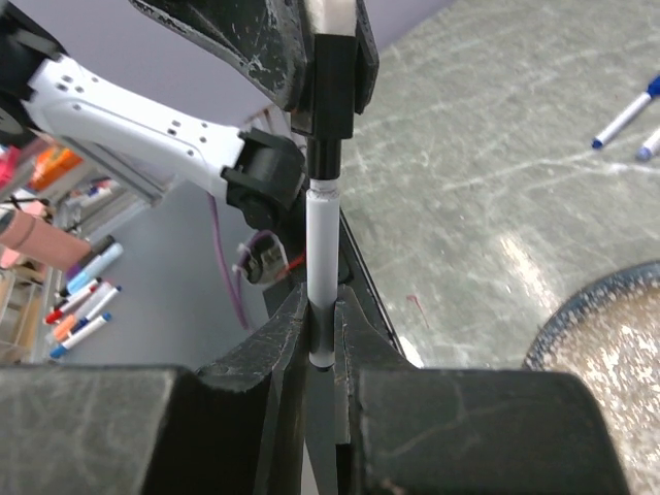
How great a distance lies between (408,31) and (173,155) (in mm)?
457

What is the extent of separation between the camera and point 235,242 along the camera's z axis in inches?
22.67

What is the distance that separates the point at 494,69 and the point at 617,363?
0.380 meters

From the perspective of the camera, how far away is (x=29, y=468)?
0.030 meters

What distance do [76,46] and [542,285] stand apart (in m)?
0.641

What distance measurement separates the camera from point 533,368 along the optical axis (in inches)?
12.61

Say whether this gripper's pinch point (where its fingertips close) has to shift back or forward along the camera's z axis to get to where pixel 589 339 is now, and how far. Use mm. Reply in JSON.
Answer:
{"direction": "forward", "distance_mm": 169}

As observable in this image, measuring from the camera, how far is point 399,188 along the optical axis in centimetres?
49.4

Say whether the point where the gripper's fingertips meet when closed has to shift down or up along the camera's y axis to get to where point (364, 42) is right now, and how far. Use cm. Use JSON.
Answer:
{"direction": "up", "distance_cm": 6.5}

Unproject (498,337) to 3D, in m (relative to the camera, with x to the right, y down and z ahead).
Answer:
(0.144, 0.083, 0.361)

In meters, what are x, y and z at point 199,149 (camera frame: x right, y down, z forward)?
(-0.135, -0.094, 0.394)

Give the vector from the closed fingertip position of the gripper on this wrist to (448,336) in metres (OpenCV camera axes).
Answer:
(0.110, 0.068, 0.233)

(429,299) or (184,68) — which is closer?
(429,299)

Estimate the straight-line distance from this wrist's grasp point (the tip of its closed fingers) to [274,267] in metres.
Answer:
0.373

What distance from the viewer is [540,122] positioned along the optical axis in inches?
17.63

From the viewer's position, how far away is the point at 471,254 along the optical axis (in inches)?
16.16

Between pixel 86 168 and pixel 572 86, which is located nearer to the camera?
pixel 572 86

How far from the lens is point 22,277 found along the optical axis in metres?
1.954

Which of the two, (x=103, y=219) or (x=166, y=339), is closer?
(x=166, y=339)

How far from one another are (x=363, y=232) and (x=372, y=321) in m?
0.114

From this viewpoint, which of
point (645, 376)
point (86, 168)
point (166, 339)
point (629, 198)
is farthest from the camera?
point (86, 168)

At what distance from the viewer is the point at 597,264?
0.353m

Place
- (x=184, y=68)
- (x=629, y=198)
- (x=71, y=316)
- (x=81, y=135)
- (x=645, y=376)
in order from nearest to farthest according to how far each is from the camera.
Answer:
(x=645, y=376), (x=629, y=198), (x=81, y=135), (x=184, y=68), (x=71, y=316)

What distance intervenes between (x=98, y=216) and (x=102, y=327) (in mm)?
283

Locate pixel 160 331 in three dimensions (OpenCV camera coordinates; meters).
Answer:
(-0.245, 0.120, 0.559)

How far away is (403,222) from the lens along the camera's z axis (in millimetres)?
467

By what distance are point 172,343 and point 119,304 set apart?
16.0cm
